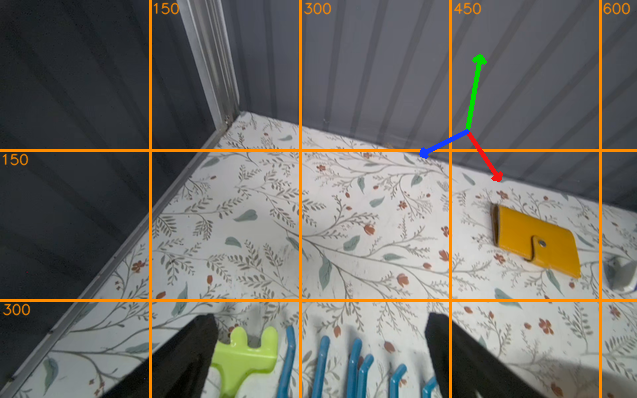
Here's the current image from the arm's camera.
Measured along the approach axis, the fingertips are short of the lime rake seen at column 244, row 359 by 6.3 centimeters.
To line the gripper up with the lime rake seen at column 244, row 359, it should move 7.0 centimeters to the left and 13.5 centimeters down.
